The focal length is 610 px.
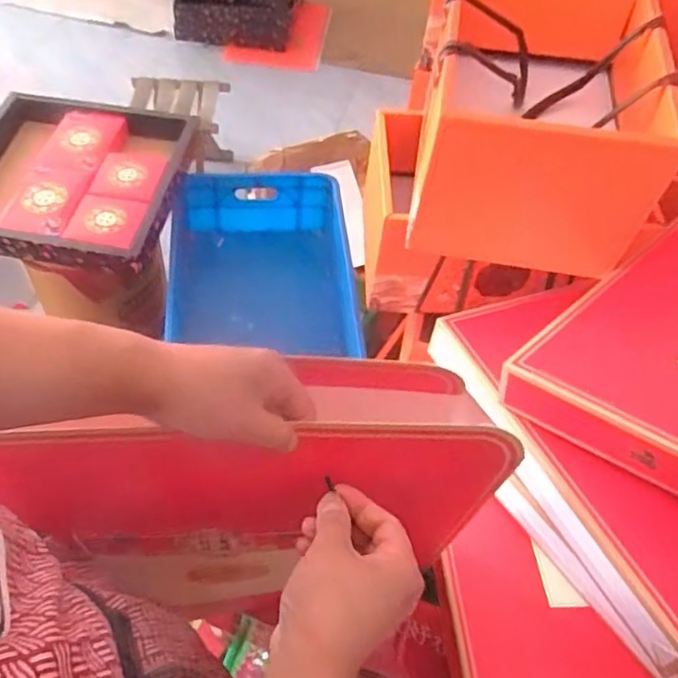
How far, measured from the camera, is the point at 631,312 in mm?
748

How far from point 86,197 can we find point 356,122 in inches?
52.32

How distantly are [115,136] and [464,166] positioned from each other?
2.849 ft

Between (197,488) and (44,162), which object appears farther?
(44,162)

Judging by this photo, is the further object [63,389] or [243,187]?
[243,187]

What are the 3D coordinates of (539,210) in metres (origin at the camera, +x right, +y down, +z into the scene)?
(0.220, -0.140, 0.731)

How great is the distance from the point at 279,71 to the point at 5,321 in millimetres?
2204

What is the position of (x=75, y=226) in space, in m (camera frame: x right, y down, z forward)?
(-0.479, -0.201, 1.088)

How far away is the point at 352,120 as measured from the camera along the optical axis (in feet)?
7.357

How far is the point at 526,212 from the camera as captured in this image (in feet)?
2.414

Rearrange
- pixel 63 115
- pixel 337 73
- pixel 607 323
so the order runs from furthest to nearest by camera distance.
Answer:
pixel 337 73
pixel 63 115
pixel 607 323

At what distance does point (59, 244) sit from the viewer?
3.478 feet

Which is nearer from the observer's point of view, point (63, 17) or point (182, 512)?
point (182, 512)

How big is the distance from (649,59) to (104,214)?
852 millimetres

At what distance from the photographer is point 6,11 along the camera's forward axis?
233.8 cm

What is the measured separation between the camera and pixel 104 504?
423mm

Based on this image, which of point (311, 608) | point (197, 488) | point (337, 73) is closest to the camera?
point (311, 608)

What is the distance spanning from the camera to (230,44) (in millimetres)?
2325

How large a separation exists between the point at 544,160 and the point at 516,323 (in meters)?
0.215

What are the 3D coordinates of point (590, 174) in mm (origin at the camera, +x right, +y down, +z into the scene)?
(256, -165, 687)

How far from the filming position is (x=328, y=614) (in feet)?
0.976

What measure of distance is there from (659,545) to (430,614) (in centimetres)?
28.6

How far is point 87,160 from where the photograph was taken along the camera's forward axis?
47.57 inches
